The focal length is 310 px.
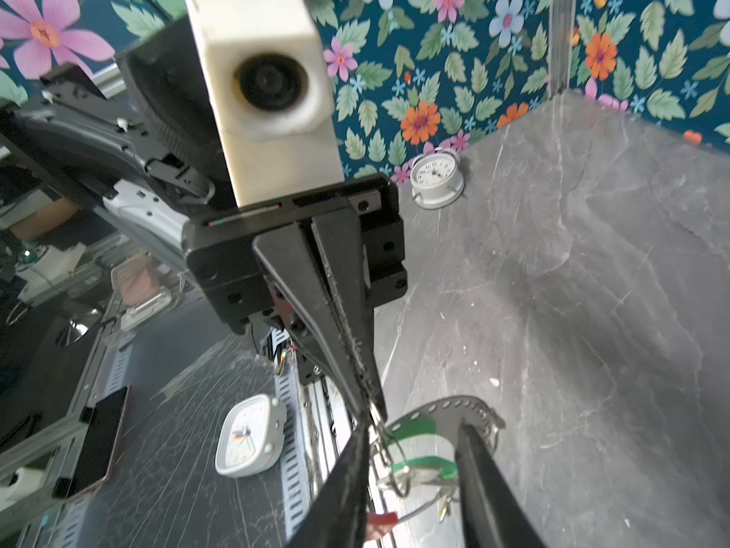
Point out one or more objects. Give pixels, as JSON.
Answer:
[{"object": "keyring", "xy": [455, 404]}, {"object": "green-headed key", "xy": [422, 466]}]

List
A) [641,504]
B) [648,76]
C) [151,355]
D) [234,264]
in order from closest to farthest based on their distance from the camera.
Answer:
[234,264], [641,504], [648,76], [151,355]

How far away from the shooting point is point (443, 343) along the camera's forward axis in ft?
1.52

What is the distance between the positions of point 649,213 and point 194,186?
60.7 centimetres

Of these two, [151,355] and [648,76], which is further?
[151,355]

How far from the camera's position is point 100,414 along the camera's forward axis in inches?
26.70

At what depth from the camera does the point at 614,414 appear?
0.32 metres

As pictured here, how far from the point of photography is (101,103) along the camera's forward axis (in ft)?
1.05

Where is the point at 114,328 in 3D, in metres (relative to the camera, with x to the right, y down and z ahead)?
(-0.596, 0.121, 0.855)

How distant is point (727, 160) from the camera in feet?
1.36

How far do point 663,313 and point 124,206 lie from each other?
67.4 cm

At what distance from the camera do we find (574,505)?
297 millimetres

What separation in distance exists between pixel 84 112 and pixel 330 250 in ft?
1.03

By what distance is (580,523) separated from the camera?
0.947 feet

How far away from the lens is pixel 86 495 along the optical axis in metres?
0.59

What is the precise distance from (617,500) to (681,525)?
5.2 cm

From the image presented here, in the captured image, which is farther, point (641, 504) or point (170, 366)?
point (170, 366)

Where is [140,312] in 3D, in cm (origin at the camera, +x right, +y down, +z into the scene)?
(-51.1, 8.2, 81.0)
